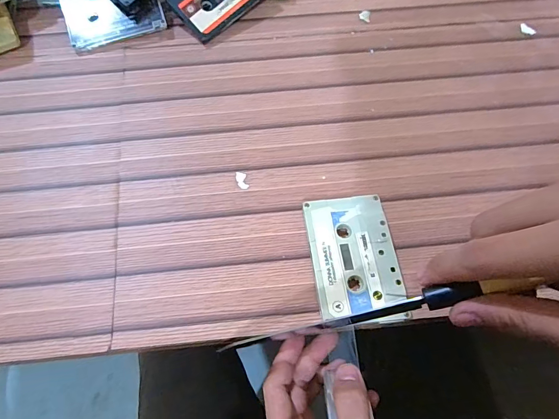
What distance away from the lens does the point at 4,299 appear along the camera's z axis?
269 millimetres

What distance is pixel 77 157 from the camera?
32.4 centimetres

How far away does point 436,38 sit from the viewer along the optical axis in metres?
0.407

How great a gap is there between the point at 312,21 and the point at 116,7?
211 mm

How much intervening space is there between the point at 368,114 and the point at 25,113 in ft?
1.092

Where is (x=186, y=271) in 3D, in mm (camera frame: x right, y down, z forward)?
(-74, 50, 288)

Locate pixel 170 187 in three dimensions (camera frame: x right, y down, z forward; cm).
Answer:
(-9.6, -1.9, 31.7)

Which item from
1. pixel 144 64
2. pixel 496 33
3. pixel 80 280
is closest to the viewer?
pixel 80 280

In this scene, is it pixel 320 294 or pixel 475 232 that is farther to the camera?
pixel 320 294

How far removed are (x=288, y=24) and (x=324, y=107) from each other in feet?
0.385

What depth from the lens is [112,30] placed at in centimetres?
37.8

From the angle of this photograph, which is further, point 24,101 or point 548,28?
point 548,28

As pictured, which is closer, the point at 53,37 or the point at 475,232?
the point at 475,232

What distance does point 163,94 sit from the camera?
36.0cm

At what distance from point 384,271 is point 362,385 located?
8.3 cm

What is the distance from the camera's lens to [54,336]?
0.261 meters

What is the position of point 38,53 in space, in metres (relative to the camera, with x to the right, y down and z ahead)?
(-0.256, -0.166, 0.371)

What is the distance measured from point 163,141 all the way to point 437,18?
32.4 cm

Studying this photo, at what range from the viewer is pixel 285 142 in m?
0.345

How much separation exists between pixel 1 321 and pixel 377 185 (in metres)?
0.323

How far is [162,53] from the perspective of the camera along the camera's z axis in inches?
14.85

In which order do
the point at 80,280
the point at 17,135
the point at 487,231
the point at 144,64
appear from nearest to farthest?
the point at 487,231 < the point at 80,280 < the point at 17,135 < the point at 144,64

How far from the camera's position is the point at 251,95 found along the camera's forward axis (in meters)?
0.364
